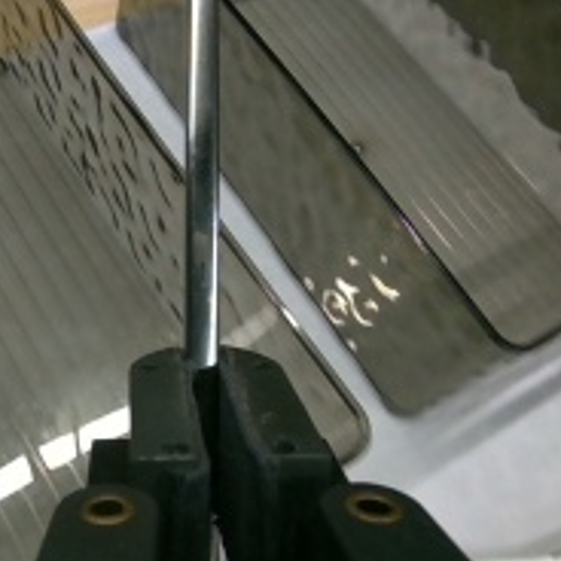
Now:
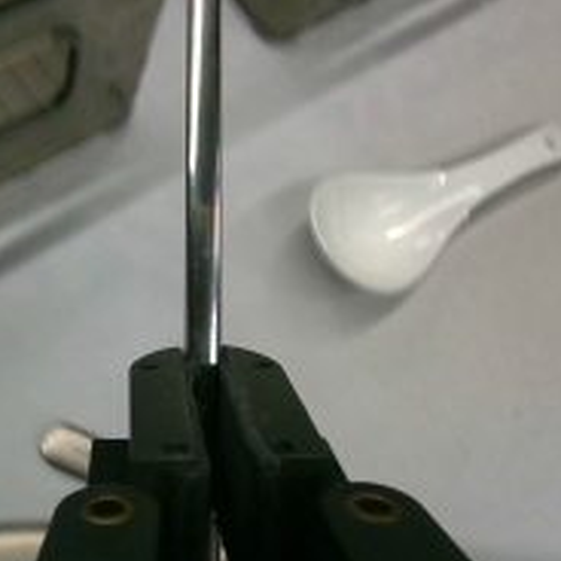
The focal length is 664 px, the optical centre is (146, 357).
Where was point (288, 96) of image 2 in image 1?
[413, 469]
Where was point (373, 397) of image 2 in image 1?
out of view
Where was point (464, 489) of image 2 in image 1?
out of view
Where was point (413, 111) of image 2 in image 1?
[524, 482]
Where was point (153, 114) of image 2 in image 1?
hidden
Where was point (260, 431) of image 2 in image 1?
on the gripper
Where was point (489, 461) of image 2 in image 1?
out of view
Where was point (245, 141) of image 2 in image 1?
hidden
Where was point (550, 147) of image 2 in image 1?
out of view
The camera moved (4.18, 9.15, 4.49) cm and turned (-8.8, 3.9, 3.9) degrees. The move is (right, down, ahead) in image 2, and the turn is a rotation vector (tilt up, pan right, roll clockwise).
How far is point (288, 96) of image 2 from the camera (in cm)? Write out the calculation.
In image 1: (413, 469)
Lens distortion: small
With the camera's turn undone = (413, 469) rotated by (8.8, -3.9, -3.9) degrees = (362, 348)
Parallax in y = 348 - 96 = 252 px
Pixels from centre = 348 - 357 = -9 px
Depth = (focal length · move down - pixels from centre · move ahead) / parallax = (664 · 9.15 - (-9) · 4.49) / 252 = (6075.6 - (-40.41)) / 252 = 6116.01 / 252 = 24.3 cm
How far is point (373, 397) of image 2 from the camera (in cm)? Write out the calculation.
In image 1: out of view, so can't triangulate
Depth by eye ≈ 21.4 cm
